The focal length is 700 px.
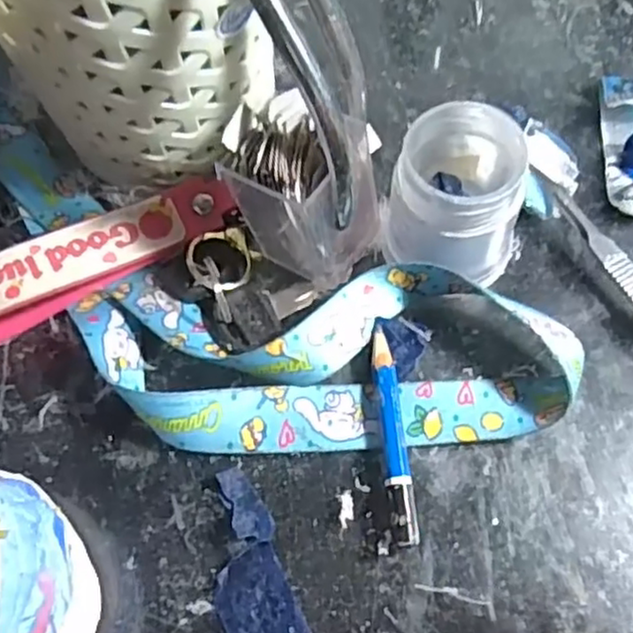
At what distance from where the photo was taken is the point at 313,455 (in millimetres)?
218

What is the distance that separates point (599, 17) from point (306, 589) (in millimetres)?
250

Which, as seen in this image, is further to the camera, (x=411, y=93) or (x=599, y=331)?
(x=411, y=93)

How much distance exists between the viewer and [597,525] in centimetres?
20.8

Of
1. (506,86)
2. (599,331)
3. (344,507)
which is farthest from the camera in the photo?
(506,86)

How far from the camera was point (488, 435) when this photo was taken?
21.5 cm

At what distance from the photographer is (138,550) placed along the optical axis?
0.209 m

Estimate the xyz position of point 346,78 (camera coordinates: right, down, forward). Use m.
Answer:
(0.009, -0.071, 0.208)

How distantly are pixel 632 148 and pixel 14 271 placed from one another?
21.8 centimetres

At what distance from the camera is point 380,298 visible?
9.00 inches

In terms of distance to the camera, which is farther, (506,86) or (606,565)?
(506,86)

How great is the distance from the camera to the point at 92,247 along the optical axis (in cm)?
23.4

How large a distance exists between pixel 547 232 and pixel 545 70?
7.6 cm

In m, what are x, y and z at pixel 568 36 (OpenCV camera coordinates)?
(0.103, -0.114, 0.286)

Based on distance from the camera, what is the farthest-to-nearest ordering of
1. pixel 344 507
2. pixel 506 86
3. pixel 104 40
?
1. pixel 506 86
2. pixel 344 507
3. pixel 104 40

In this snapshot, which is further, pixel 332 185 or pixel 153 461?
pixel 153 461

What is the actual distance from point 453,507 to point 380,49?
185 mm

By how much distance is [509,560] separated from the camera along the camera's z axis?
8.09 inches

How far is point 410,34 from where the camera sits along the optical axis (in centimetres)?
29.1

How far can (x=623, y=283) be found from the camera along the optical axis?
0.230 m

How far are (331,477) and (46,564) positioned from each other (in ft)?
0.275

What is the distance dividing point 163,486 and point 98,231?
0.088 m

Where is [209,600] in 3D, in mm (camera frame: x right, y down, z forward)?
(-31, 82, 202)
